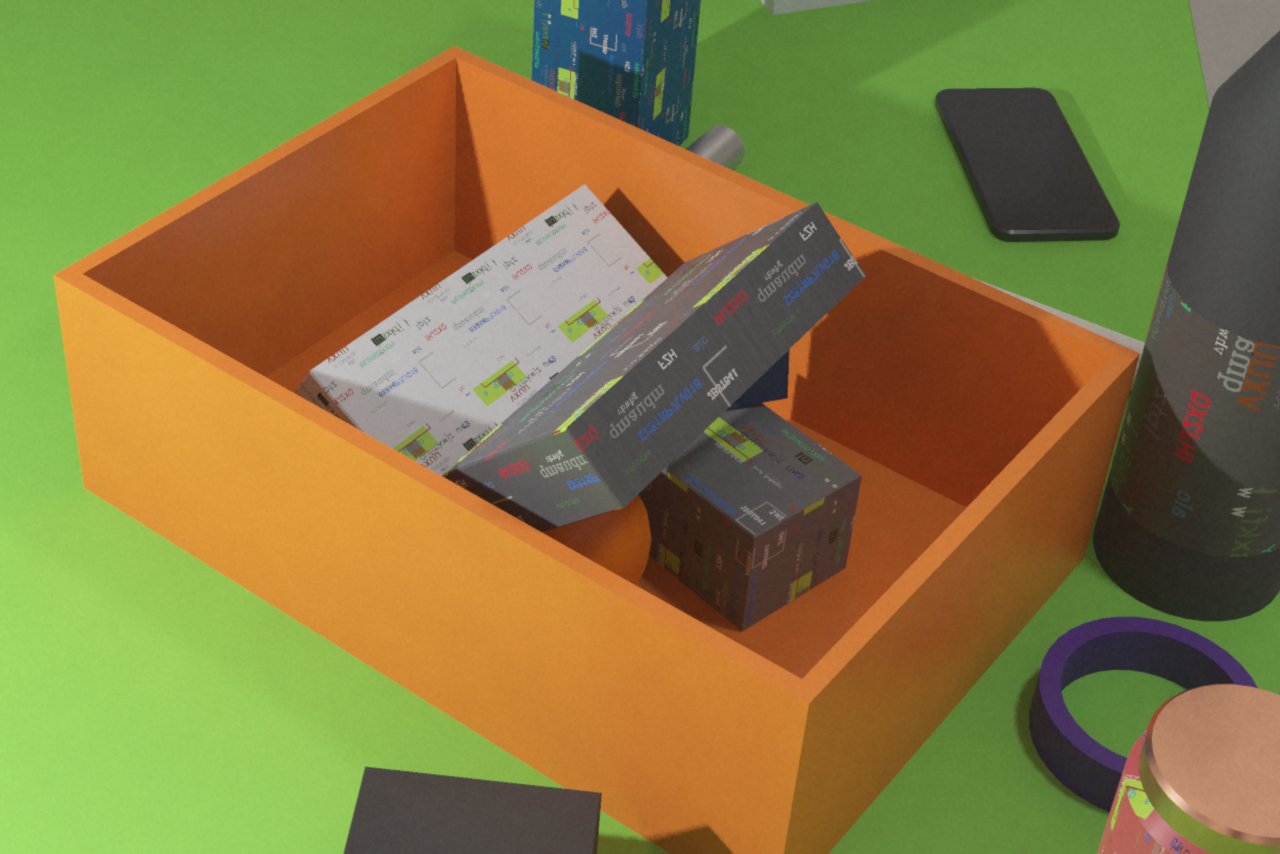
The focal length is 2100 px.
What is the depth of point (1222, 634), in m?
0.94
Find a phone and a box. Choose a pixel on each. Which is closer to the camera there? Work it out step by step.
Phone: pixel (1025, 165), depth: about 120.9 cm
Box: pixel (752, 514), depth: about 88.7 cm
Compare the depths: 88.7 < 120.9
Closer: box
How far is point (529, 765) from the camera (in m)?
0.85
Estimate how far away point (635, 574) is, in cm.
88.3
